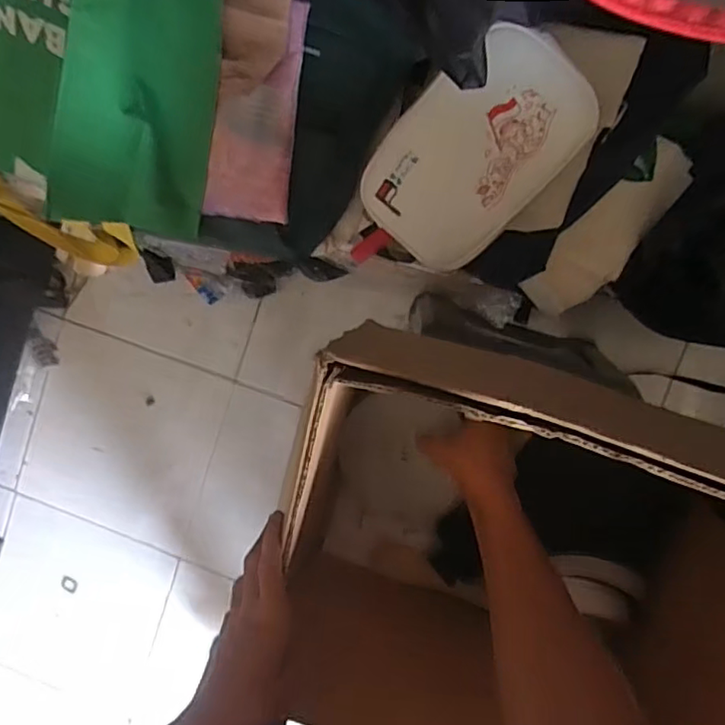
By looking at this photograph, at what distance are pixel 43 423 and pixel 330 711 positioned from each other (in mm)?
963

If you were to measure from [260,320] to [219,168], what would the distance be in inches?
24.37

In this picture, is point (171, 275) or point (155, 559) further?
point (155, 559)

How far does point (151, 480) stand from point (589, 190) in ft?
3.452

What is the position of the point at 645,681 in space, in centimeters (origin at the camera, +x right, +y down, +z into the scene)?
(27.2, 30.6, 57.5)

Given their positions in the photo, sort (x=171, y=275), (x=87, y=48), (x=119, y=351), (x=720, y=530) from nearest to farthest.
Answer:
(x=87, y=48) → (x=720, y=530) → (x=171, y=275) → (x=119, y=351)

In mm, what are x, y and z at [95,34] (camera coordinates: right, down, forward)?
(-208, -256, 467)

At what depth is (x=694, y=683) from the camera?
21.20 inches

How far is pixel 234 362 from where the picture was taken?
123.8 cm

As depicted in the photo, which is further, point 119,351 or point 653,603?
point 119,351

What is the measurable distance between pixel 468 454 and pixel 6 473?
3.854ft

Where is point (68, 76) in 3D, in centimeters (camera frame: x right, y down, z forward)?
(-23.7, -23.0, 48.2)

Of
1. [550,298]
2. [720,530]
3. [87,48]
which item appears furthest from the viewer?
[550,298]

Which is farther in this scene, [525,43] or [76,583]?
[76,583]

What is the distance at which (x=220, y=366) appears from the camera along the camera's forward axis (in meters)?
1.243

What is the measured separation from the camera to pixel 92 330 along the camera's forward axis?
1.270 meters

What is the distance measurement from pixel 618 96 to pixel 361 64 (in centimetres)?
29.7

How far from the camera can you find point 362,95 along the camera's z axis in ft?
2.051

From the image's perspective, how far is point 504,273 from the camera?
79.4 centimetres

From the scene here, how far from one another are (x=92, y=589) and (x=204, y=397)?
1.713 feet

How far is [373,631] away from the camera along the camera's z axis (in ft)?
2.248

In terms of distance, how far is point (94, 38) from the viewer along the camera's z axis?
469mm

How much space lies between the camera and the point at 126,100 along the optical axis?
518mm
